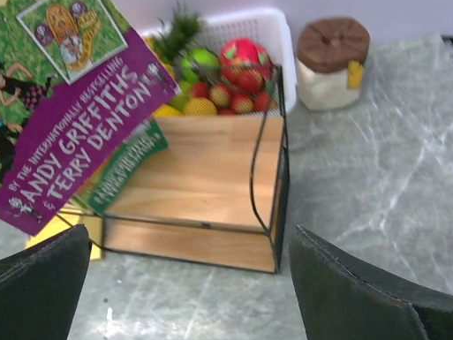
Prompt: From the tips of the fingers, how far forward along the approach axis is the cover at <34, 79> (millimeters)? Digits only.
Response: 66

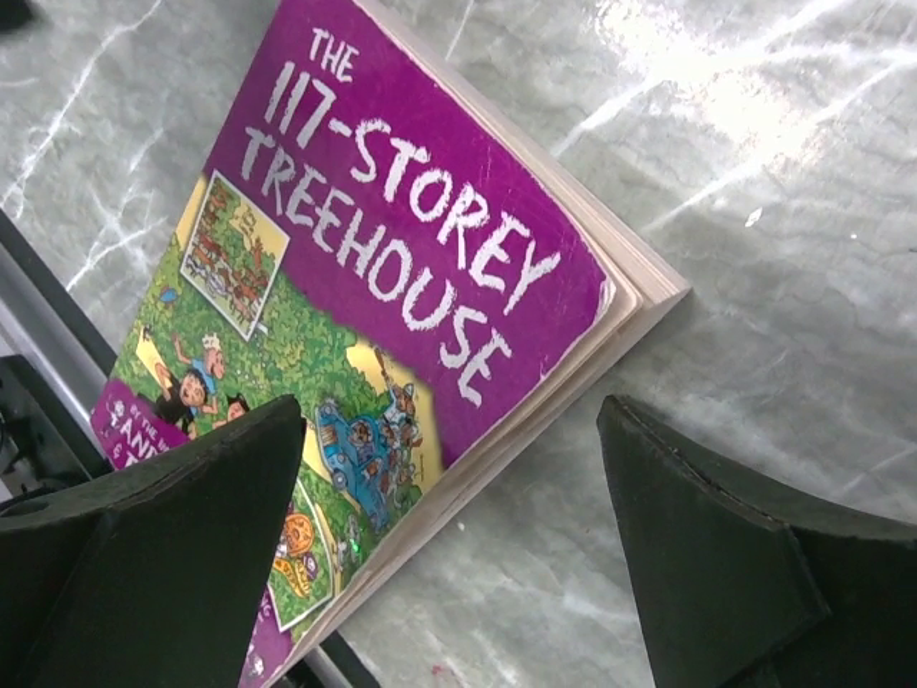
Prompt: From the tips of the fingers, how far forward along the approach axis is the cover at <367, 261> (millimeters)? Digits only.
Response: 24

